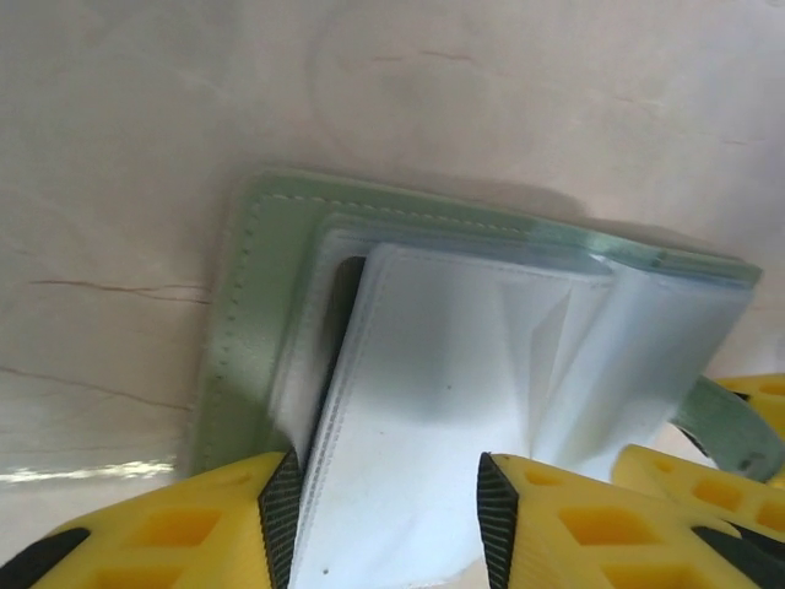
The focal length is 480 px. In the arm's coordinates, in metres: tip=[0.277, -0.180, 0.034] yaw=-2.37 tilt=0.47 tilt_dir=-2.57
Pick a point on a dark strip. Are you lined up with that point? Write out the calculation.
Dark strip: pixel (345, 307)
Where the gripper would land: (364, 436)
Offset right in the image ≈ 0.000 m
Offset up in the image ≈ 0.030 m
Image right, in the arm's axes = (cos(yaw), sin(yaw)) = (cos(-2.37), sin(-2.37)) = (-0.717, -0.697)
Image up, in the arm's axes = (-sin(yaw), cos(yaw)) = (0.697, -0.717)
Move = offset right × image right + offset up × image up = 0.000 × (-0.717, -0.697) + 0.030 × (0.697, -0.717) = (0.021, -0.022) m
New position = tip + move = (0.277, -0.180) + (0.021, -0.022) = (0.298, -0.202) m
Distance to move = √(0.021² + (-0.022)²) = 0.030 m
Lined up (within 0.02 m)? 0.030 ≥ 0.02, so no
